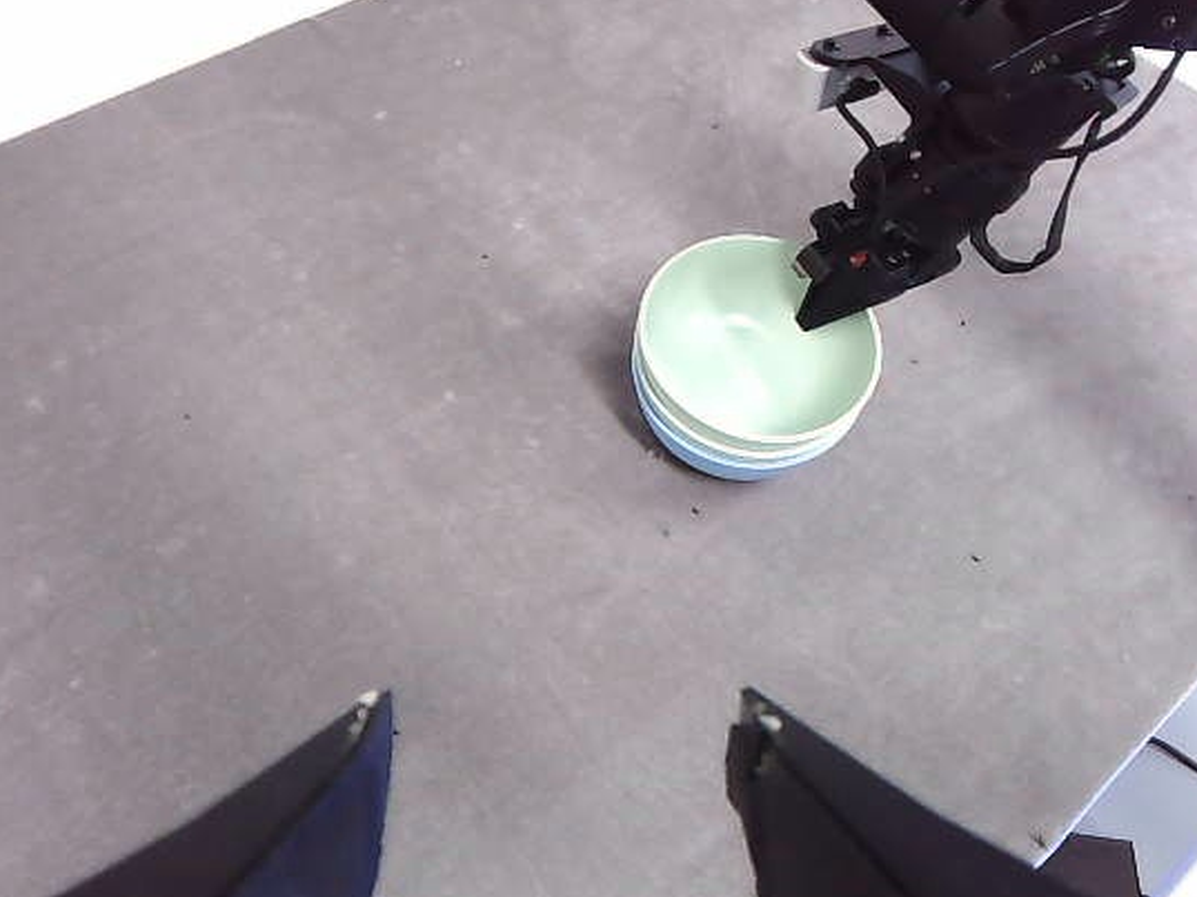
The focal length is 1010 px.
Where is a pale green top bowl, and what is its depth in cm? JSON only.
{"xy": [728, 359], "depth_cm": 62.6}
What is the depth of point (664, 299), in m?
0.601
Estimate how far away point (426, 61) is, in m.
0.808
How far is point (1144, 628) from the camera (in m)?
0.584
